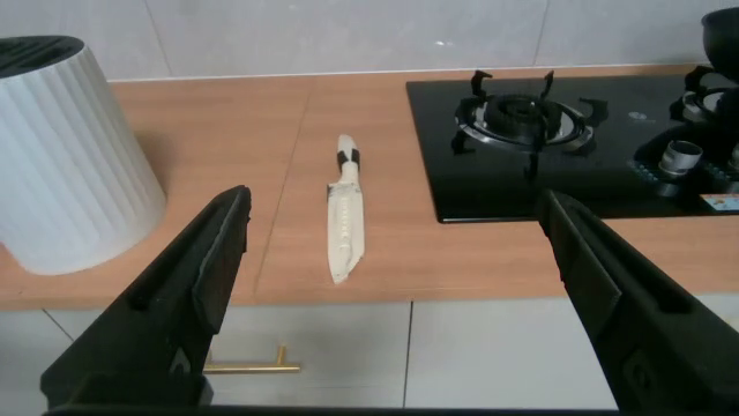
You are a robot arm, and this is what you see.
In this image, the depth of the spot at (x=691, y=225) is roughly forty-two centimetres.
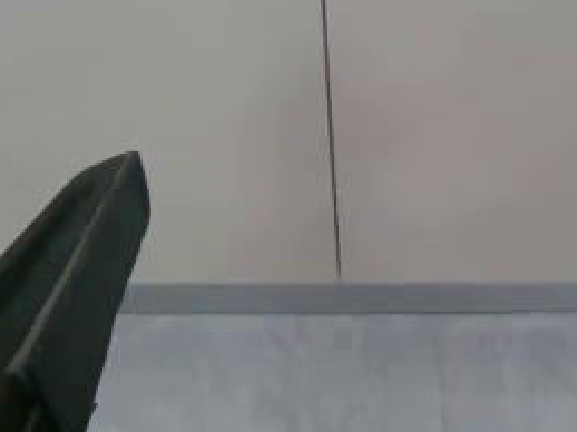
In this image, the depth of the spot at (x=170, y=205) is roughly eighty-four centimetres.
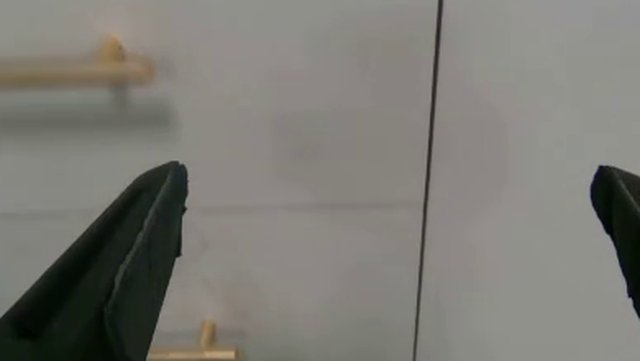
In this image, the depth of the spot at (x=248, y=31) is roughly twenty-seven centimetres.
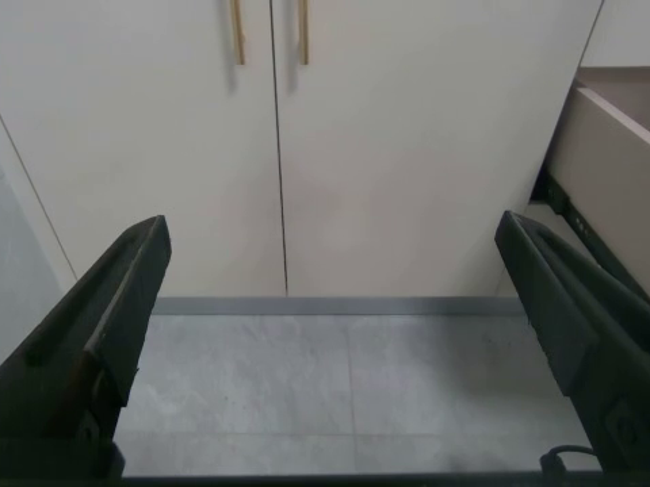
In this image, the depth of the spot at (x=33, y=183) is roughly sixty-nine centimetres.
